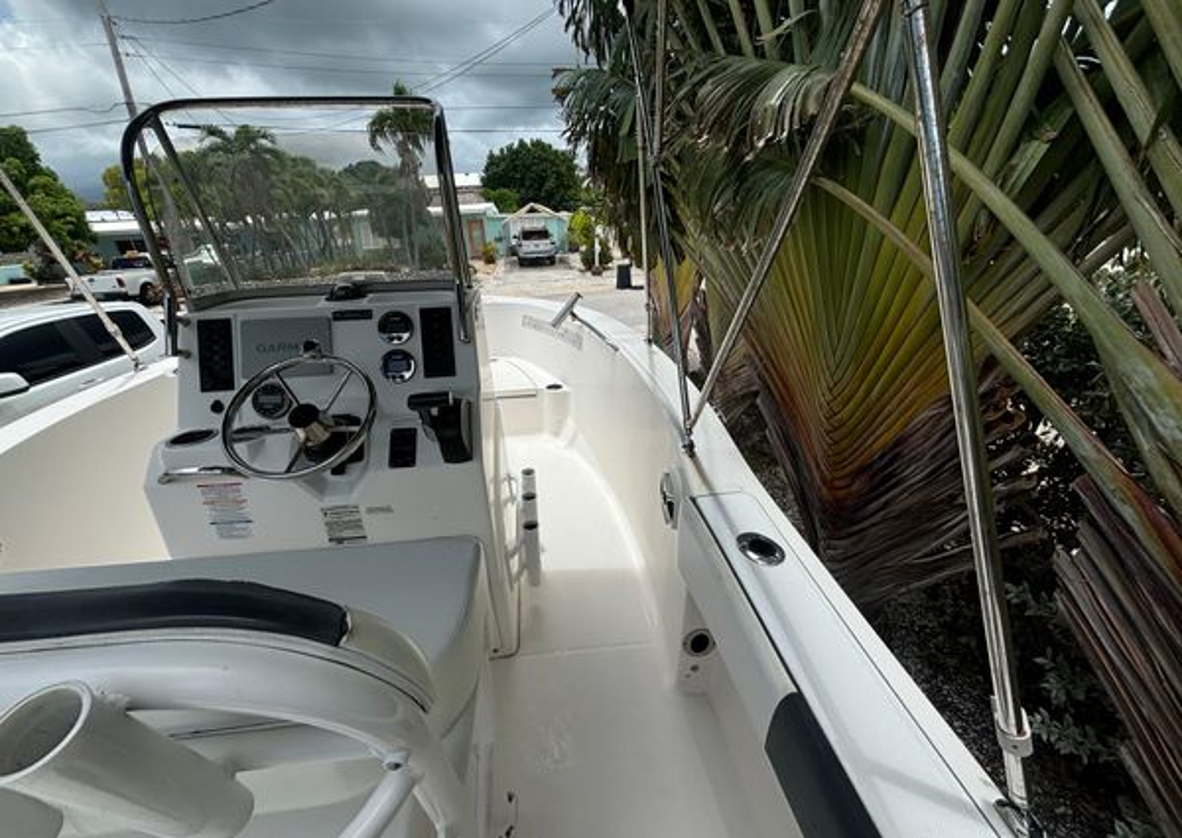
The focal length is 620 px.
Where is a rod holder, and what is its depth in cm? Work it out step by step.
Location: (530, 529)
Opposite edges: (528, 470), (532, 586)
Size in the image = sqrt((532 - 528)^2 + (586 - 470)^2) = 116 px
Physical size: about 27.1 cm
Distance = focal length * physical size / size in the image = 620 * 27.1 / 116 = 144.8 cm
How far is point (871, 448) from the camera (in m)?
1.144
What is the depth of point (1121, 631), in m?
0.705
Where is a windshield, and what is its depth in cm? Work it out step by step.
Location: (294, 194)
Opposite edges: (132, 182), (452, 198)
Size in the image = sqrt((452 - 132)^2 + (198 - 182)^2) = 320 px
Physical size: about 69.2 cm
Distance = focal length * physical size / size in the image = 620 * 69.2 / 320 = 134.1 cm
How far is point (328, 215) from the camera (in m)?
1.360
